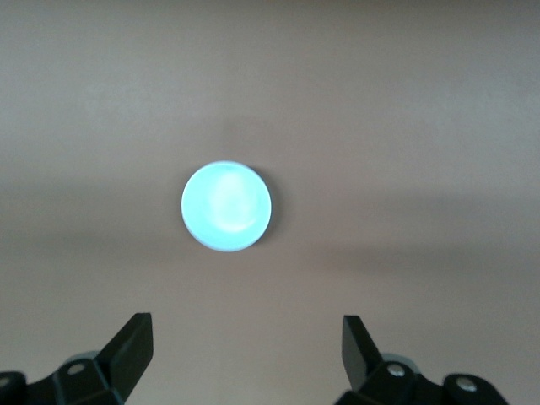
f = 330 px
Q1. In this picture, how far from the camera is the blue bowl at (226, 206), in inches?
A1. 18.7 inches

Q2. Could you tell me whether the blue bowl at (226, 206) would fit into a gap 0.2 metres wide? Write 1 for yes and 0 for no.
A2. 1

